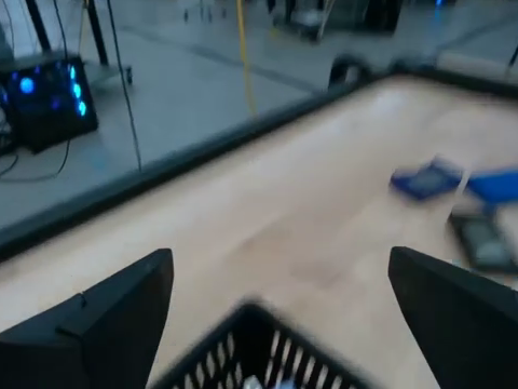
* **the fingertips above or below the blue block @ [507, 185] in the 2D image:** Below.
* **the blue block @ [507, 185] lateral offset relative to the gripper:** 0.232 m to the right.
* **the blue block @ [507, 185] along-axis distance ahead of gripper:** 0.213 m.
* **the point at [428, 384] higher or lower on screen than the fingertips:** Lower.
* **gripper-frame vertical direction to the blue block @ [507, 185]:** Down.
